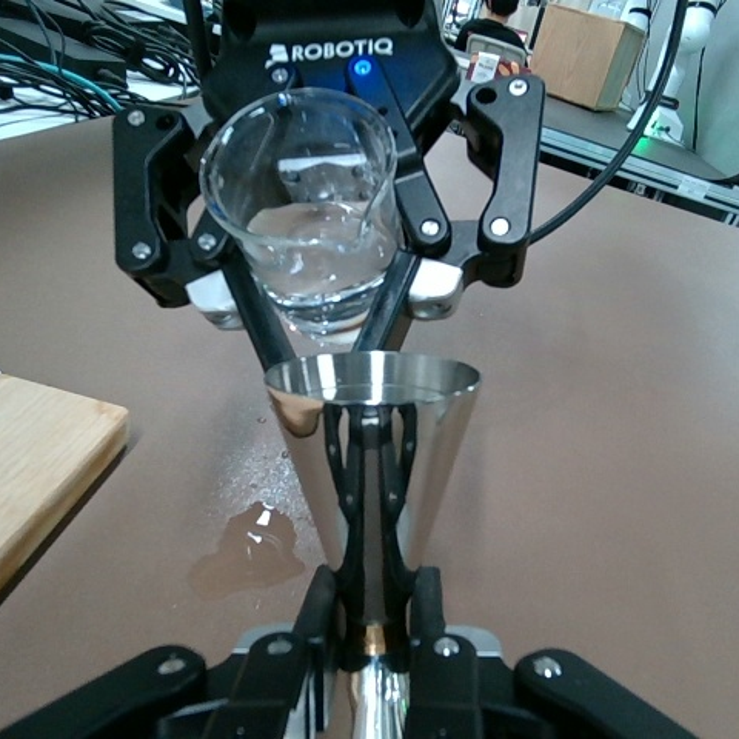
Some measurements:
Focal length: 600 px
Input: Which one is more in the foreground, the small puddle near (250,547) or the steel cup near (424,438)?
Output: That would be the steel cup.
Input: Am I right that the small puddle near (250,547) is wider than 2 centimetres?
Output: Yes.
